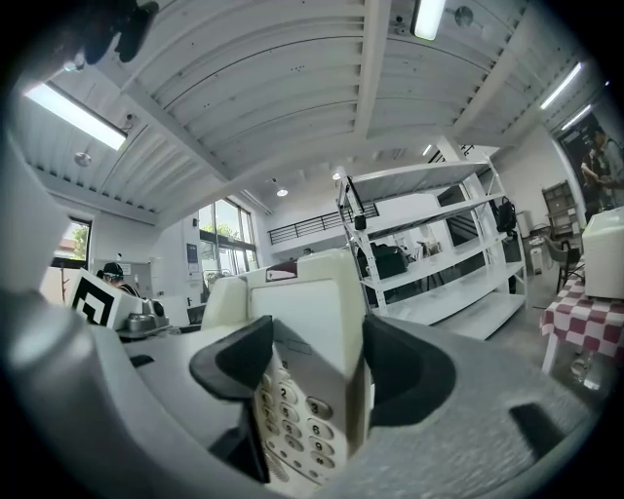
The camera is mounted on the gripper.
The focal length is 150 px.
between the spot at [445, 290] and the spot at [290, 169] which is further from camera
=> The spot at [290, 169].
How far is the spot at [290, 169] to the spot at [277, 151]? I need it in m.
=> Approx. 0.3 metres.
Which one is less deep in the scene, the spot at [385, 142] or the spot at [336, 221]?
=> The spot at [385, 142].
Of the spot at [276, 253] and the spot at [277, 151], which one is farther from the camera?
=> The spot at [276, 253].
Report the point-to-point distance between the spot at [293, 189] and the spot at [445, 290]. I need it in m.
=> Approx. 7.7 metres.
